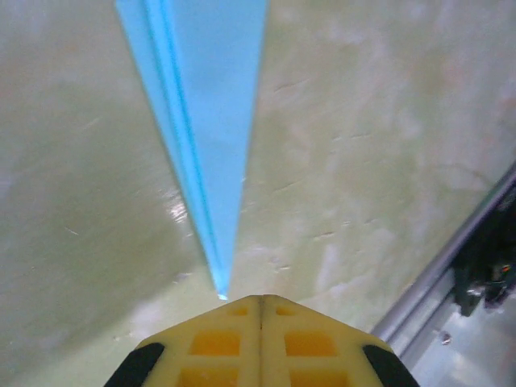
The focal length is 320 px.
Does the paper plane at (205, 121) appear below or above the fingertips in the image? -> above
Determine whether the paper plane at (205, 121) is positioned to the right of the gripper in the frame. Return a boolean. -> false
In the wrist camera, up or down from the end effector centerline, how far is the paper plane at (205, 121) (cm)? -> up: 4.3cm
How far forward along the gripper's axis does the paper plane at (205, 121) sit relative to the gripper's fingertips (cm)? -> 3.1cm
